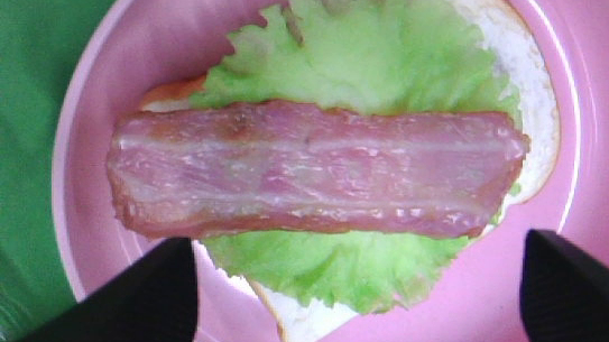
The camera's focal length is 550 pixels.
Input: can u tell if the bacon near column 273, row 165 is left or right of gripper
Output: left
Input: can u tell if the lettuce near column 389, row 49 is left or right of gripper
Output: right
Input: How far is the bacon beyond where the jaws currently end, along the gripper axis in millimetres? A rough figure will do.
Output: 59
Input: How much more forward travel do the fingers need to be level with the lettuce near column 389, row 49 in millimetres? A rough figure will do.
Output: 77
